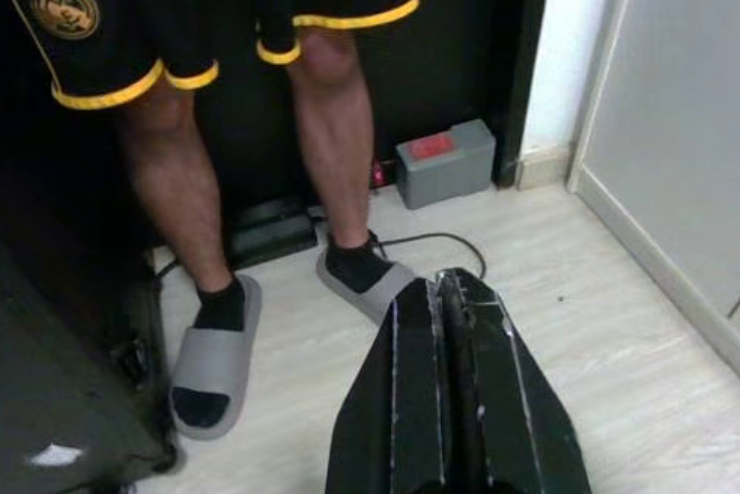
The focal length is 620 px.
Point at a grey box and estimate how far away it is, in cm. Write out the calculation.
Location: (441, 166)
Endpoints: (398, 177), (493, 151)
Apparent size = √((493 − 398)² + (177 − 151)²) = 98 px
True size ≈ 17.9 cm
Depth = focal length × true size ÷ apparent size = 620 × 17.9 ÷ 98 = 113.2 cm
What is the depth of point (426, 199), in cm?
115.9
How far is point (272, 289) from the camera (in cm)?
106.5
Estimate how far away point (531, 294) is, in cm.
103.9
